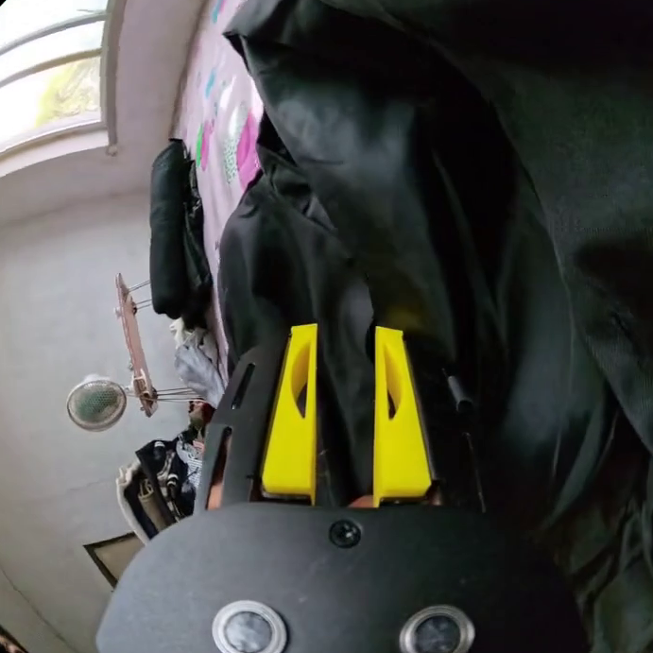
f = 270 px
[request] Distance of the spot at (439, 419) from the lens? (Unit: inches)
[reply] The camera is 2.9 inches from the spot at (439, 419).
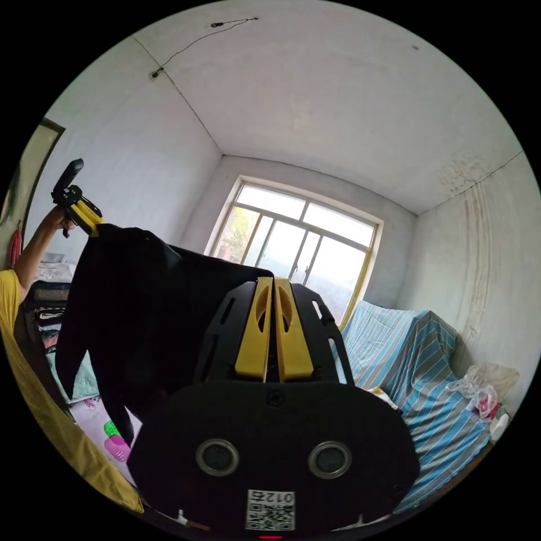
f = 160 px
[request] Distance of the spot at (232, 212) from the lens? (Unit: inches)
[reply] The camera is 126.0 inches from the spot at (232, 212).
